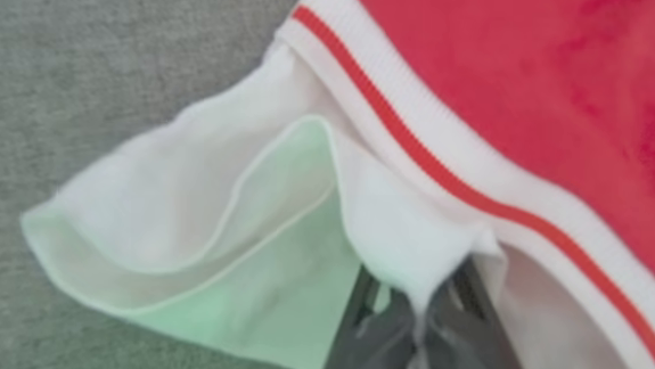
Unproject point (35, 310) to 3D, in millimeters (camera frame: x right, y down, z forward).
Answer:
(-50, 22, 107)

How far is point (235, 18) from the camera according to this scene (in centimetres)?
11.6

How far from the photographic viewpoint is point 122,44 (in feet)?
0.372

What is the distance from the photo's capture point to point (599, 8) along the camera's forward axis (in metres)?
0.107

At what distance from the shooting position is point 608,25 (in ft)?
0.348

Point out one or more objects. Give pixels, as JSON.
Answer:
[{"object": "white sleeve", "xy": [206, 202]}]

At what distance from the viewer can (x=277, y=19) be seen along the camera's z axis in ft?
0.383

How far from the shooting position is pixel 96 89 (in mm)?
112

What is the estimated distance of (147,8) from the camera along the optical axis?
0.115 meters

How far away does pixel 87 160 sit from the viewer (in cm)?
11.0
